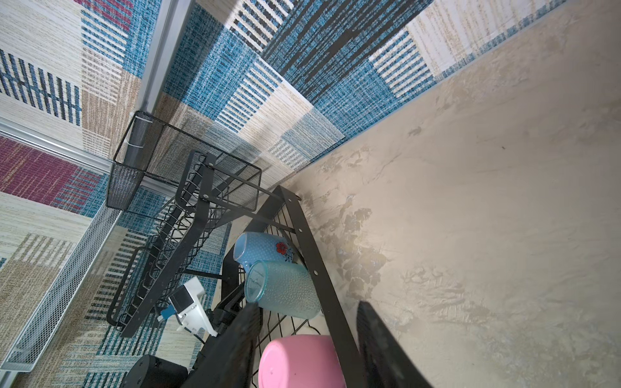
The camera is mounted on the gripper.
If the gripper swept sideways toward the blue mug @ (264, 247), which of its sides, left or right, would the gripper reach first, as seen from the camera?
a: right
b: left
a
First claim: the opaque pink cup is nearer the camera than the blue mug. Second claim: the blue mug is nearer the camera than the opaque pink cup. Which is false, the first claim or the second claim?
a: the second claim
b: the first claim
a
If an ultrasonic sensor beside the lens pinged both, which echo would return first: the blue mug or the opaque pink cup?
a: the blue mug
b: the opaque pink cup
b
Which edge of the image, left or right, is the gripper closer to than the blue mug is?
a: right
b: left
a
